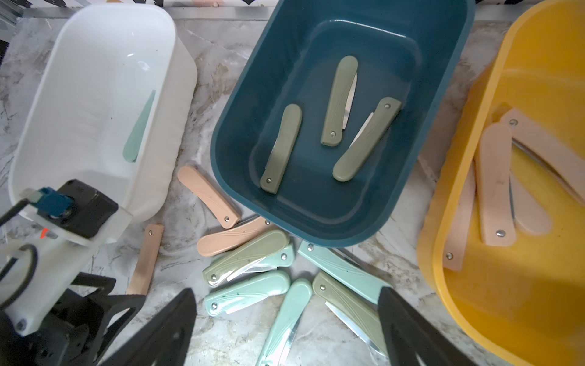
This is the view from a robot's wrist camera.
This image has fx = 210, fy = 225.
the green knife at x=234, y=298/the white tub at x=120, y=55 closer to camera: The green knife.
distance the mint knife at x=283, y=331 to the yellow tub at x=515, y=295: 21 centimeters.
camera range to the mint knife at x=283, y=331: 20 centimeters.
